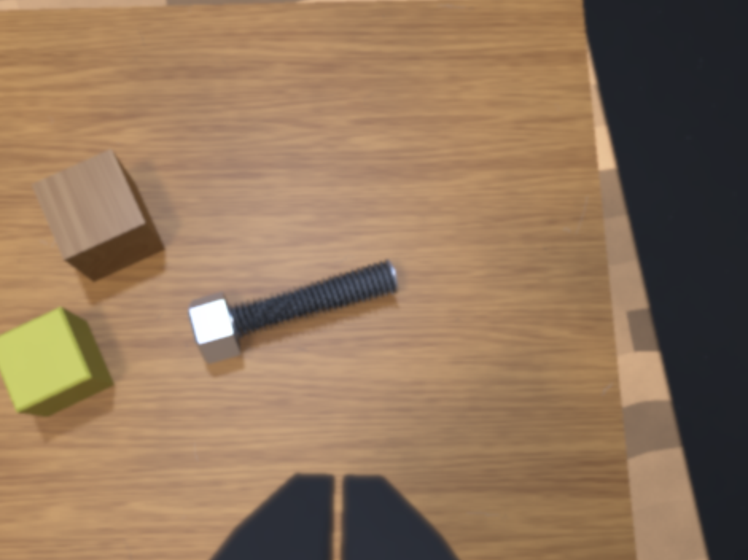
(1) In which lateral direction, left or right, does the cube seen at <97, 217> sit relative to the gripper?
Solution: Left for the cube seen at <97, 217>.
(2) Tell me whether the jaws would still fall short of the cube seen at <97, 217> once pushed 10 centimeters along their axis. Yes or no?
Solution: yes
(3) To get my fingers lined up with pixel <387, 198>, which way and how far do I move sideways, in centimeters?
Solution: Around 1.9 centimeters right.
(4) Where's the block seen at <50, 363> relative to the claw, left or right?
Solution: My answer: left.
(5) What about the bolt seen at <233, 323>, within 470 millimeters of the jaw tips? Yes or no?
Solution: yes
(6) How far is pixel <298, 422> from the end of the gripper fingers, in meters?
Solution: Estimated at 0.203 meters.
